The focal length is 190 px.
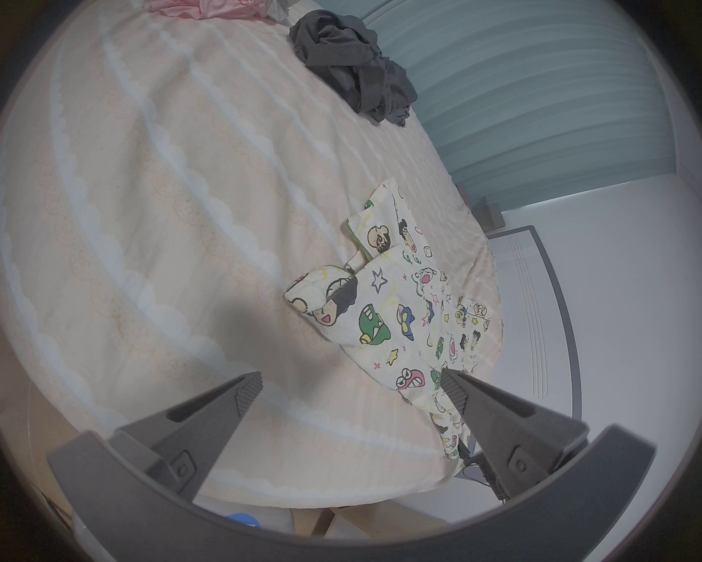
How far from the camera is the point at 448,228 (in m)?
0.60

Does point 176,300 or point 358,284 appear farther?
point 358,284

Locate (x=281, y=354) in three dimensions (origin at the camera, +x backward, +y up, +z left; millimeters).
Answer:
(-137, -57, 53)

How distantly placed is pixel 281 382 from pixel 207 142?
0.676 ft

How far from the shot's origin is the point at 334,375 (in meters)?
0.17

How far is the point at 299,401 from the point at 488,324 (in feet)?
1.99

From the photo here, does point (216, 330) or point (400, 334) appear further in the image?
point (400, 334)

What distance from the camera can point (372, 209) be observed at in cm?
23.0

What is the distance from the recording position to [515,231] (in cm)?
106.7

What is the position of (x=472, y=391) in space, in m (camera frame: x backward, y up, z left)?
(-0.062, -0.045, -0.050)

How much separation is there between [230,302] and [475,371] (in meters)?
0.68

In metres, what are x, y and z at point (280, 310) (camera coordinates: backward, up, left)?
(-0.144, -0.023, 0.054)

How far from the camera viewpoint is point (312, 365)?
156 mm

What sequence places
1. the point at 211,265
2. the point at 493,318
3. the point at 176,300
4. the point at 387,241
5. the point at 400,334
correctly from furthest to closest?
the point at 493,318 > the point at 387,241 > the point at 400,334 > the point at 211,265 > the point at 176,300

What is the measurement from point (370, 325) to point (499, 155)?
5.416 ft

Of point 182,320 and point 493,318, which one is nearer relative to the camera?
point 182,320

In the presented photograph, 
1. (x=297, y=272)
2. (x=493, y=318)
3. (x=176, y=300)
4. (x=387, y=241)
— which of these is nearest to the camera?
(x=176, y=300)

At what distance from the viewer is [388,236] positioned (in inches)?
10.27

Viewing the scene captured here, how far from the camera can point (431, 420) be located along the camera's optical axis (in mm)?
288

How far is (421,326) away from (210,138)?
33.6 cm

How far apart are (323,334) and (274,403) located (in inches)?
2.69

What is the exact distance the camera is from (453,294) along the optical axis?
1.595 ft

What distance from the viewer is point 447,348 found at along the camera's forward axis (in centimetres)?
39.6
